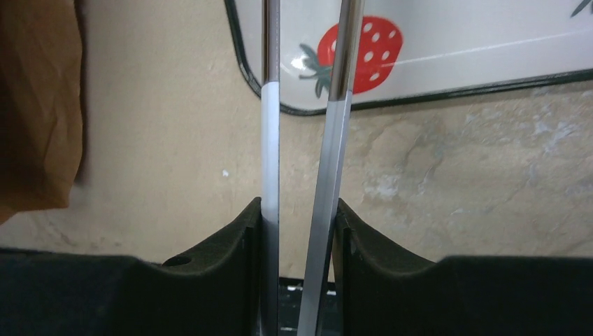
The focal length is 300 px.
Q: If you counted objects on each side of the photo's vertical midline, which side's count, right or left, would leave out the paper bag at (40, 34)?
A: right
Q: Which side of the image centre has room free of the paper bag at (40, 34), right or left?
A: right
